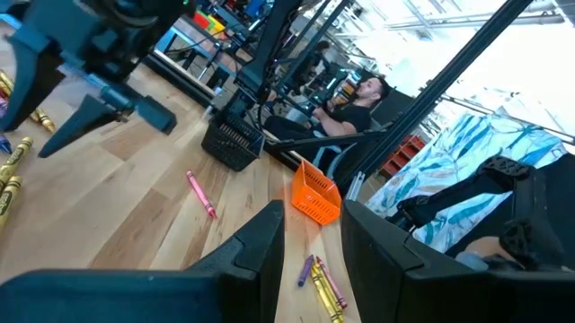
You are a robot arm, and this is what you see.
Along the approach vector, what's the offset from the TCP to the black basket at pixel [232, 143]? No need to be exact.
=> Approximately 16 inches
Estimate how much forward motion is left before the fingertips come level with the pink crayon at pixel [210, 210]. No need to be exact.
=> Approximately 10 inches
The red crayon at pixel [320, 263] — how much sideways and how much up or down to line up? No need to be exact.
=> Right: 2 inches / down: 10 inches
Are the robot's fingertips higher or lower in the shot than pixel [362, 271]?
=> Higher
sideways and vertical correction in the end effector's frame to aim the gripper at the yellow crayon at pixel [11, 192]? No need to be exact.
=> Left: 10 inches / down: 2 inches
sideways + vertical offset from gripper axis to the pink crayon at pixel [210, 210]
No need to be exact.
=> Left: 5 inches / down: 6 inches
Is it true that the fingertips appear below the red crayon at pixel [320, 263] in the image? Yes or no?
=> No
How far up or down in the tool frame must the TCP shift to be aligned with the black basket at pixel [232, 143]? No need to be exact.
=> Down: 4 inches
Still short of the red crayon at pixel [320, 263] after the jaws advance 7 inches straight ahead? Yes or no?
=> Yes
